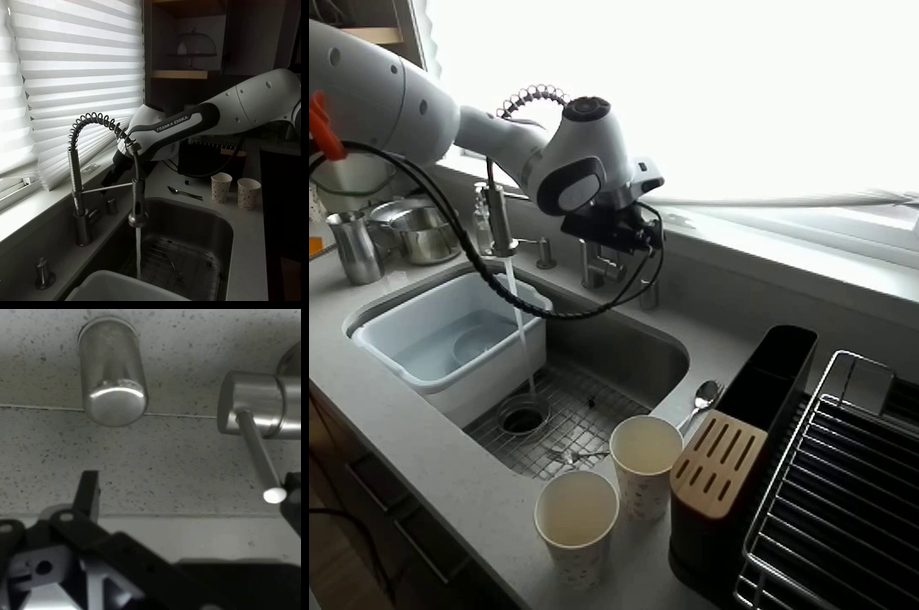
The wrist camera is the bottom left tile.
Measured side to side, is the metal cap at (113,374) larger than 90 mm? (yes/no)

no

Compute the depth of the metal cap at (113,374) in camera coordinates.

207 mm

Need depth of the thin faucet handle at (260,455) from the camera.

188 mm

